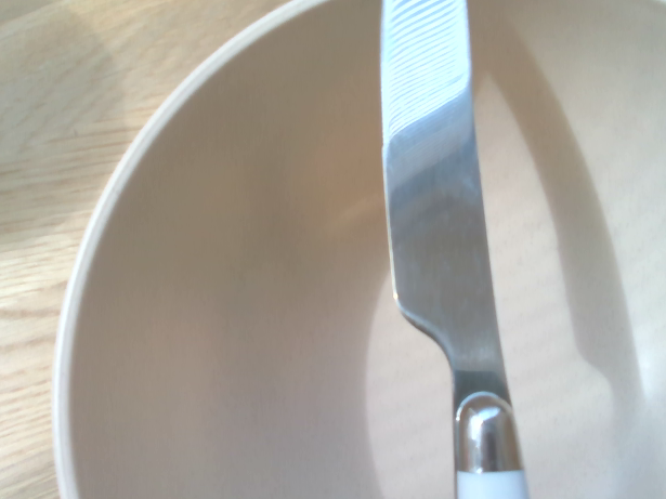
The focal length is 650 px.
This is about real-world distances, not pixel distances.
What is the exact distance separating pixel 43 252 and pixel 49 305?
0.054ft

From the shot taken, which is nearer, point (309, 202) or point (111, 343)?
point (111, 343)

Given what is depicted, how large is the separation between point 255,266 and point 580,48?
0.095 metres

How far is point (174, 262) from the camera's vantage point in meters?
0.145

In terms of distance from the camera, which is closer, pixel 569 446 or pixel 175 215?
pixel 175 215

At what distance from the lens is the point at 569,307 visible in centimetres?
19.4

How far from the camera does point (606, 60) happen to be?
15.5 cm

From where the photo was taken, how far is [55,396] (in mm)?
117

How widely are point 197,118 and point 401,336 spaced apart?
0.094 m

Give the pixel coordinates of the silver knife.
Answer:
[433, 230]

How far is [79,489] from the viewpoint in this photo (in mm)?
117

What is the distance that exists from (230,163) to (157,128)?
26 millimetres

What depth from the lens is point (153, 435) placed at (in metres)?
0.139

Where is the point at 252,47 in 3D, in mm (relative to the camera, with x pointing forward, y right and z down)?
(127, -16, -39)

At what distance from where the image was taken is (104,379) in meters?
0.127

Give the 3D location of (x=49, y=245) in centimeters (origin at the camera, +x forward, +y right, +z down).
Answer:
(20.2, -8.6, -0.1)

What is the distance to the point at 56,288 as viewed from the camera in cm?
20.0
